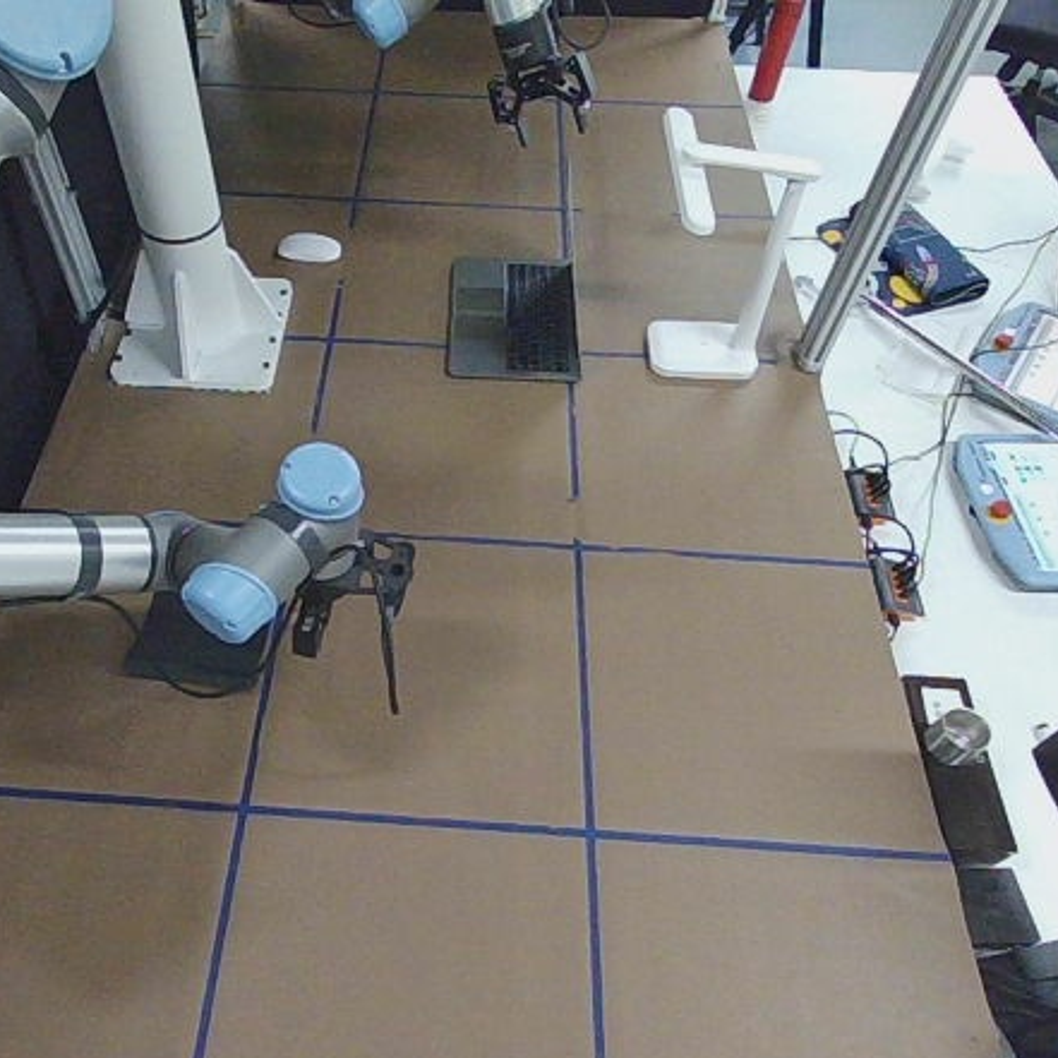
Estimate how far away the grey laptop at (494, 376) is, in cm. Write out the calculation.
True size ~ 14.4 cm
Endpoints: (449, 375), (538, 377)
Apparent size = sqrt((538 - 449)**2 + (377 - 375)**2) = 89 px
Focal length ~ 890 px
Distance = focal length * true size / apparent size = 890 * 14.4 / 89 = 144.0 cm
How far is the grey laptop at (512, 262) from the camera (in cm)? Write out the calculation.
True size ~ 21.1 cm
Endpoints: (452, 262), (572, 262)
Apparent size = 572 - 452 = 120 px
Distance = focal length * true size / apparent size = 890 * 21.1 / 120 = 156.5 cm
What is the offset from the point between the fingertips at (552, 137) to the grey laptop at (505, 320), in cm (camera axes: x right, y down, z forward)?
-5.1, 21.7, 18.9
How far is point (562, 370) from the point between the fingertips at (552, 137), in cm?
34.4
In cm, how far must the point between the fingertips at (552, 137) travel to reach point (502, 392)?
37.5
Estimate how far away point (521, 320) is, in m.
1.498
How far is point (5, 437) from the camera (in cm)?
143.7
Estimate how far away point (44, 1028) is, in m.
0.896
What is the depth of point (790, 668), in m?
1.125
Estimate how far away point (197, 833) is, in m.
1.009
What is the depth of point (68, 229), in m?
1.317
